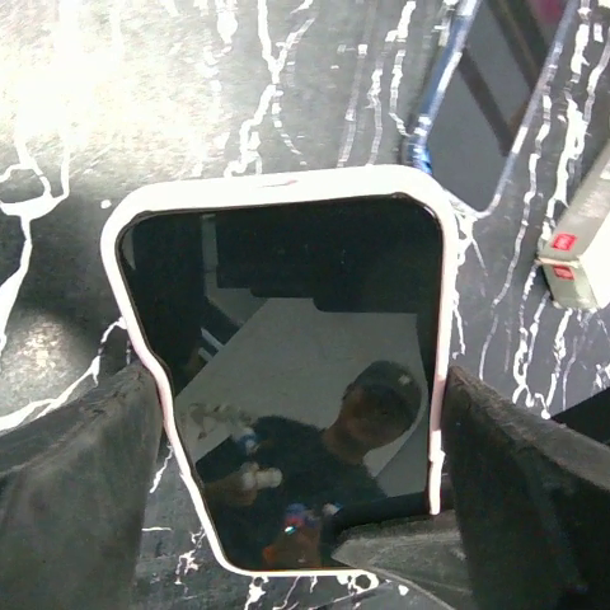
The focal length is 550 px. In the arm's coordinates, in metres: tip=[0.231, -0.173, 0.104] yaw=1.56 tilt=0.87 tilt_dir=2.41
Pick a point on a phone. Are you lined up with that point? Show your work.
Phone: pixel (281, 272)
Where the gripper would land if lowered straight down: (301, 375)
Error right in the image ≈ -0.018 m
Error up in the image ≈ 0.033 m
Image right, in the arm's axes = (cos(yaw), sin(yaw)) = (cos(1.56), sin(1.56)) = (0.011, 1.000)
Image up, in the arm's axes = (-sin(yaw), cos(yaw)) = (-1.000, 0.011)
Move = error right * image right + error up * image up = -0.018 * (0.011, 1.000) + 0.033 * (-1.000, 0.011) = (-0.033, -0.018) m
New position = tip + move = (0.231, -0.173) + (-0.033, -0.018) = (0.198, -0.191) m
Length of the move = sqrt((-0.033)^2 + (-0.018)^2) = 0.038 m
Lined up (within 0.02 m)? 0.038 >= 0.02, so no
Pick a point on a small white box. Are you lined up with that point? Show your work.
Small white box: pixel (587, 254)
Where the gripper would land if lowered straight down: (301, 375)
Error right in the image ≈ 0.270 m
Error up in the image ≈ -0.002 m
Image right, in the arm's axes = (cos(yaw), sin(yaw)) = (cos(1.56), sin(1.56)) = (0.011, 1.000)
Image up, in the arm's axes = (-sin(yaw), cos(yaw)) = (-1.000, 0.011)
Move = error right * image right + error up * image up = 0.270 * (0.011, 1.000) + (-0.002) * (-1.000, 0.011) = (0.005, 0.270) m
New position = tip + move = (0.231, -0.173) + (0.005, 0.270) = (0.236, 0.097) m
Length of the move = sqrt(0.005^2 + 0.270^2) = 0.270 m
Lined up (within 0.02 m)? 0.270 >= 0.02, so no
